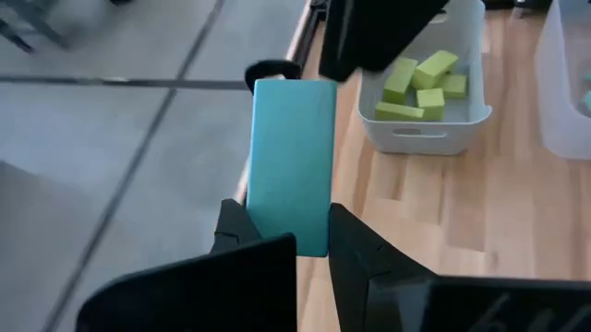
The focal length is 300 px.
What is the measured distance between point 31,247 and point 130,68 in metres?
1.35

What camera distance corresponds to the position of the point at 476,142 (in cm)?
37.1

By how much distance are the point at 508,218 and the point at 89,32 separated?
3439 millimetres

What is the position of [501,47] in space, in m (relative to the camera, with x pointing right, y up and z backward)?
(0.292, 0.173, -0.422)

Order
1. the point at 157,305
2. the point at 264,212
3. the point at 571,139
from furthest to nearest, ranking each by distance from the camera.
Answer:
the point at 571,139 > the point at 264,212 > the point at 157,305

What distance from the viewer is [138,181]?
67.09 inches

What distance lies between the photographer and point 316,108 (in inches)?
3.74

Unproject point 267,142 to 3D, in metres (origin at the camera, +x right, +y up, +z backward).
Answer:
(-0.010, 0.008, -0.095)

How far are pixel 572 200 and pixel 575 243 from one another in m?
0.05

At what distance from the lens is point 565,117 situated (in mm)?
290

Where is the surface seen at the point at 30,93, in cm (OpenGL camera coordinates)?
(-225.3, 63.4, -250.0)

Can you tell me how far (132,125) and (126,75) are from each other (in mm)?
544

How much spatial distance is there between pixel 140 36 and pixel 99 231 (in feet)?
5.39

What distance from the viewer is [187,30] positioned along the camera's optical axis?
7.419ft

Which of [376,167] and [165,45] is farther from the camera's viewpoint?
[165,45]

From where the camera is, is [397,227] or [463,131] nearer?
[463,131]

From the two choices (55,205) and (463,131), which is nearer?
(463,131)

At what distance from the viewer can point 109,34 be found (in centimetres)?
257.9

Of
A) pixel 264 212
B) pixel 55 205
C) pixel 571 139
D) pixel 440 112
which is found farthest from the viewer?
pixel 55 205

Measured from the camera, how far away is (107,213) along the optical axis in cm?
166.0

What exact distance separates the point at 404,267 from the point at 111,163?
212.4 cm

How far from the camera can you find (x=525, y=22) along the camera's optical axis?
42.8cm

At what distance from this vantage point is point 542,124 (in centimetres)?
35.3
